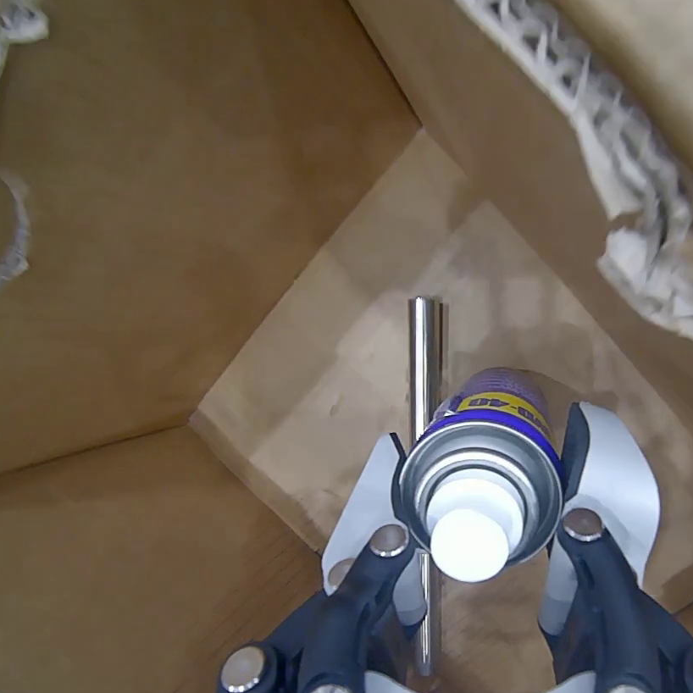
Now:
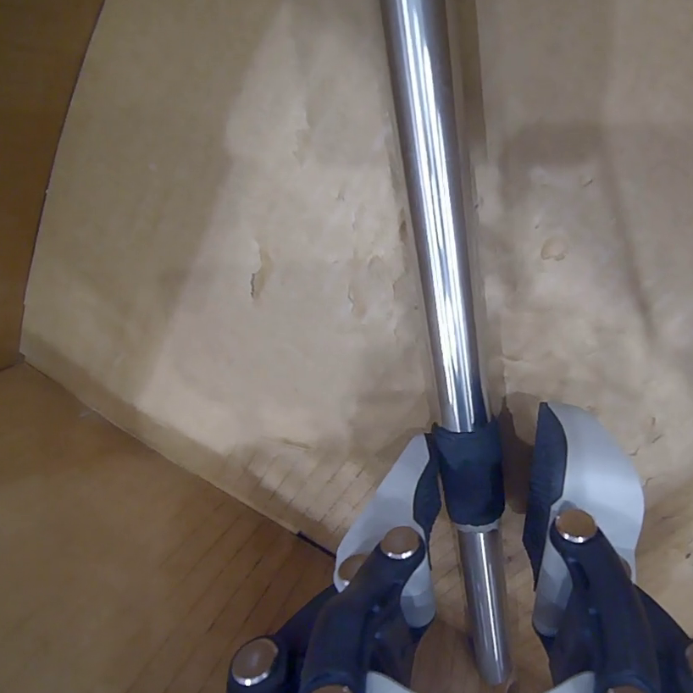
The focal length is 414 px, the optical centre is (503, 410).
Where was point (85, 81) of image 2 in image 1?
[277, 313]
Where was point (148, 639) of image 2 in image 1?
[235, 582]
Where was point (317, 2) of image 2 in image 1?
[386, 308]
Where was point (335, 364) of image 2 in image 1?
[361, 453]
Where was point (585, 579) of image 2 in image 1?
on the gripper
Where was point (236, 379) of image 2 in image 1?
[308, 454]
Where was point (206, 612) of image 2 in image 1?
[263, 578]
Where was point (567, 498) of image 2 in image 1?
moved
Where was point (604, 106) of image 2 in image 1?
[496, 360]
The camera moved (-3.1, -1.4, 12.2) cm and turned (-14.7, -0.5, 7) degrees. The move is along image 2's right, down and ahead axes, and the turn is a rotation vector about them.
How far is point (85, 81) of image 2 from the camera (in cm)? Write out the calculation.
In image 1: (277, 313)
Lens distortion: too large to triangulate
Depth by eye ≈ 8.9 cm
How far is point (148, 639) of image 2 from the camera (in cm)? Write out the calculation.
In image 1: (235, 582)
Lens distortion: too large to triangulate
Depth by eye ≈ 10.8 cm
